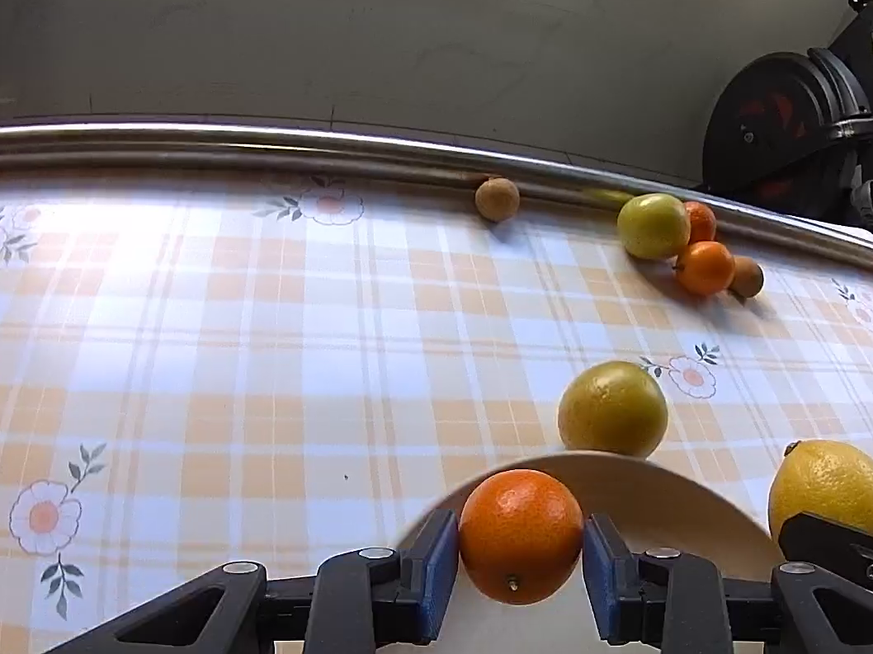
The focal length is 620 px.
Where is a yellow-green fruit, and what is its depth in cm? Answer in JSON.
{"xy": [613, 406], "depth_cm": 24.7}
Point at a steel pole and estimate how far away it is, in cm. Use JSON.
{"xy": [199, 147], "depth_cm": 31.0}
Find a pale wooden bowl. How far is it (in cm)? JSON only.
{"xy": [661, 496], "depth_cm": 24.8}
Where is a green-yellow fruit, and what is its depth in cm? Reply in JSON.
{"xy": [653, 225], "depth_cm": 37.2}
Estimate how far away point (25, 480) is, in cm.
17.8
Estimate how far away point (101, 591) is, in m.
0.17
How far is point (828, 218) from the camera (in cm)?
110.7
